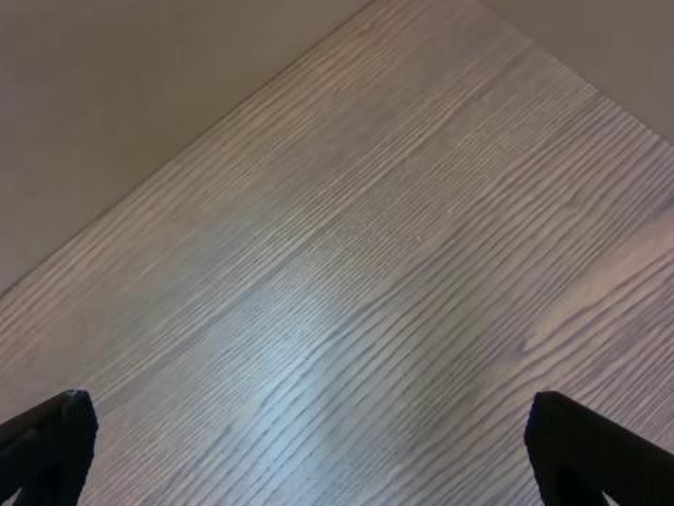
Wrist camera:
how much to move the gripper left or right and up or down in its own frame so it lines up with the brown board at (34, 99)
Move the gripper 0.199 m left and 0.035 m up.

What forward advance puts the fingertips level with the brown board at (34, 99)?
Close to 0.275 m.

